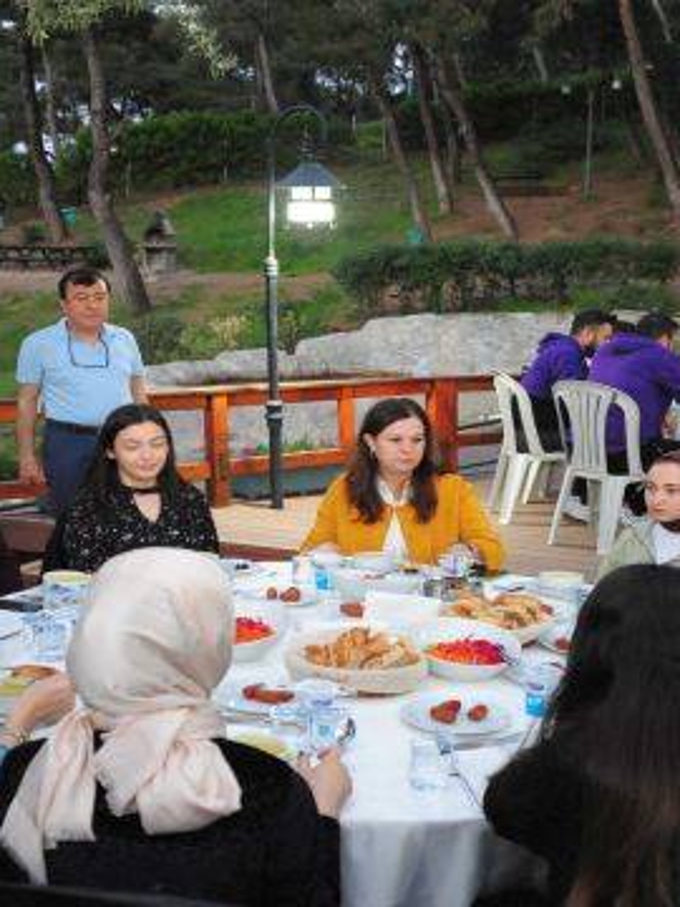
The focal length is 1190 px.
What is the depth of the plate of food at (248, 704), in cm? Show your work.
Edge pixels: (215, 700), (297, 700)
True span: about 17.0 cm
Apparent span = 297 - 215 = 82 px
Depth = focal length * true span / apparent span = 1190 * 17.0 / 82 = 246.7 cm
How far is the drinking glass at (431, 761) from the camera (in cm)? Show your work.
Edge pixels: (428, 738), (428, 791)
True span: about 9.6 cm
Apparent span = 791 - 738 = 53 px
Depth = focal length * true span / apparent span = 1190 * 9.6 / 53 = 215.5 cm
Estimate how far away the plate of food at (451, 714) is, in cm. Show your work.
Edge pixels: (400, 714), (517, 717)
True span: about 22.7 cm
Apparent span = sqrt((517 - 400)^2 + (717 - 714)^2) = 117 px
Depth = focal length * true span / apparent span = 1190 * 22.7 / 117 = 230.9 cm
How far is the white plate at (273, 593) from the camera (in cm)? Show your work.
Edge pixels: (235, 590), (320, 596)
True span: about 24.2 cm
Apparent span = sqrt((320 - 235)^2 + (596 - 590)^2) = 85 px
Depth = focal length * true span / apparent span = 1190 * 24.2 / 85 = 338.8 cm
